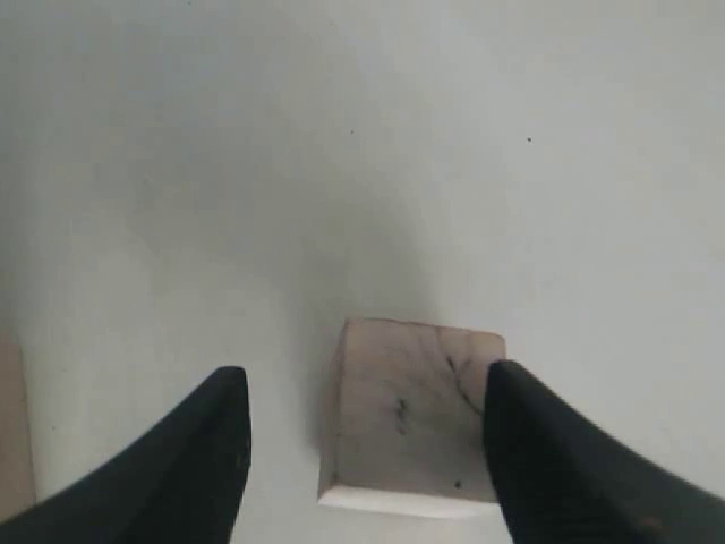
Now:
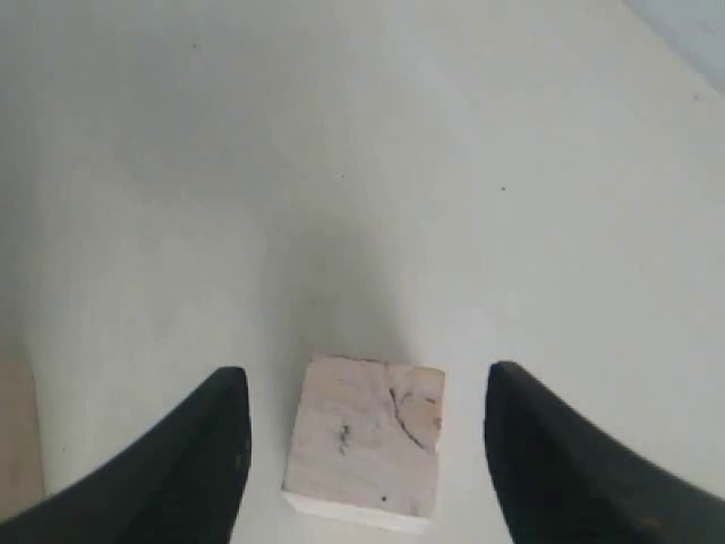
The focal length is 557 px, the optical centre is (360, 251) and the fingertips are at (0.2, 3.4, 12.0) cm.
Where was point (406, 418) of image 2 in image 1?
[469, 389]
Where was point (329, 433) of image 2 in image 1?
[382, 410]
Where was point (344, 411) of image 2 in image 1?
[398, 384]
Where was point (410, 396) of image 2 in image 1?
[470, 363]
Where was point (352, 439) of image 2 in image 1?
[411, 415]
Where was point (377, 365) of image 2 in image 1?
[428, 329]
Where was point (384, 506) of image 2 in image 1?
[459, 493]
